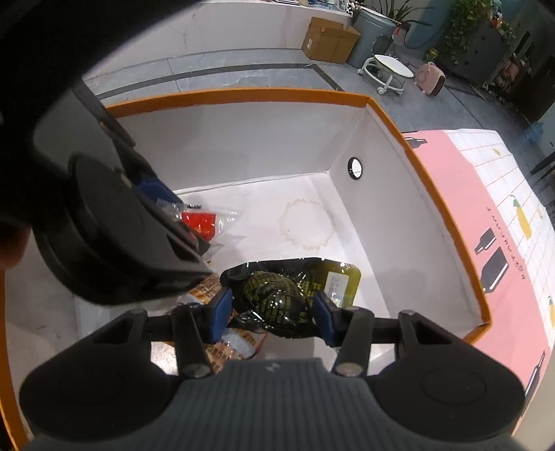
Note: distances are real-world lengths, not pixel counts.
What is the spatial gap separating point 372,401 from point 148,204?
0.101 metres

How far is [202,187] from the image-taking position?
0.811ft

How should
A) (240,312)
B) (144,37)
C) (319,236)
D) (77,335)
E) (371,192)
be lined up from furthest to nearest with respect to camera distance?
(144,37) > (319,236) > (371,192) > (77,335) > (240,312)

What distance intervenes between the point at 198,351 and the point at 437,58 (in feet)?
10.338

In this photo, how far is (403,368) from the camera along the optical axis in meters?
0.052

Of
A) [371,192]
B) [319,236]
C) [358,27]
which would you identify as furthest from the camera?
[358,27]

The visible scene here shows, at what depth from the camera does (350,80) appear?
1.199 metres

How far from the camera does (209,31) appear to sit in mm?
964

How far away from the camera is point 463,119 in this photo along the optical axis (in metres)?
1.478

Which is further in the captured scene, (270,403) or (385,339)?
(385,339)

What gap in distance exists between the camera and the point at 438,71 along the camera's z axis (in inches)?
50.12

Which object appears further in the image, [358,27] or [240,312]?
[358,27]

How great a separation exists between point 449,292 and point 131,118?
10.13 inches

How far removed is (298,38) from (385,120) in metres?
1.440

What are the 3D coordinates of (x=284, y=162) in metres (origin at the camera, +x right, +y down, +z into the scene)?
(0.011, -0.071, 0.255)

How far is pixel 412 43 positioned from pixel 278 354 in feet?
9.379

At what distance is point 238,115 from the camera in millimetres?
179

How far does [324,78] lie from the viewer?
3.742ft

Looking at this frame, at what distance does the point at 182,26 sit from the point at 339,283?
1.325 m

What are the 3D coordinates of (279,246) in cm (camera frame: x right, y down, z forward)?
(0.6, 1.1, 23.9)

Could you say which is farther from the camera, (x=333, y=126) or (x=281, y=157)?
(x=281, y=157)

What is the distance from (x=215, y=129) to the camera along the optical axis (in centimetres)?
18.5

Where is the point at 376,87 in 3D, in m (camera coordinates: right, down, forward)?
(0.583, -0.828, 1.224)
